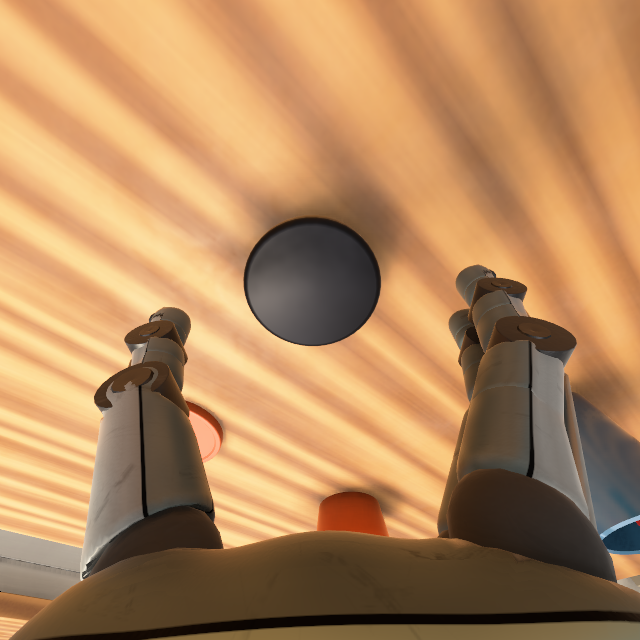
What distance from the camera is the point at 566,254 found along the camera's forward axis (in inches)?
6.98

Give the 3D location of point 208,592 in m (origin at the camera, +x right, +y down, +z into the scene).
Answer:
(-0.012, 0.030, 0.028)

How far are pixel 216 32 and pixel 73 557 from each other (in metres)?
1.300

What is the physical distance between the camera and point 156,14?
0.117 meters

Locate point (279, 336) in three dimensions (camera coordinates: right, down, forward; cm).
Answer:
(-2.7, 1.1, 16.8)

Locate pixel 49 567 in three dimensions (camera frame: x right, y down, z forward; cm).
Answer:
(-79.4, 72.6, 74.1)

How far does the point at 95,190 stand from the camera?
0.153 m

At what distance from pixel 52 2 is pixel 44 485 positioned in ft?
1.525

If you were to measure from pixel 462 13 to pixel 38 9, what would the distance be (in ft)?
0.642

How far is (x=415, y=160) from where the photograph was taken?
0.484 feet

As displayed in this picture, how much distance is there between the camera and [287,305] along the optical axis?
156 millimetres

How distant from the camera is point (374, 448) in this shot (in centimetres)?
28.8

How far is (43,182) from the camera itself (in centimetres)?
15.1

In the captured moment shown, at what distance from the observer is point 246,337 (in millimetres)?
209

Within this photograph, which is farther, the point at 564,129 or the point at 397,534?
the point at 397,534

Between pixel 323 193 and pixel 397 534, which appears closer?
pixel 323 193

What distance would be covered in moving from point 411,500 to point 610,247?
1.168 ft

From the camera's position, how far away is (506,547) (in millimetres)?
32

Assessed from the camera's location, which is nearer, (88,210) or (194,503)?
(194,503)

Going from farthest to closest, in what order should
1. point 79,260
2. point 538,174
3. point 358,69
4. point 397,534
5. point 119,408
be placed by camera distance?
point 397,534, point 79,260, point 538,174, point 358,69, point 119,408

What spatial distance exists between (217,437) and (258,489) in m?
0.125

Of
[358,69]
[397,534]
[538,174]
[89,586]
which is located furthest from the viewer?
[397,534]

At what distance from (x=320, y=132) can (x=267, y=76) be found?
0.116 ft
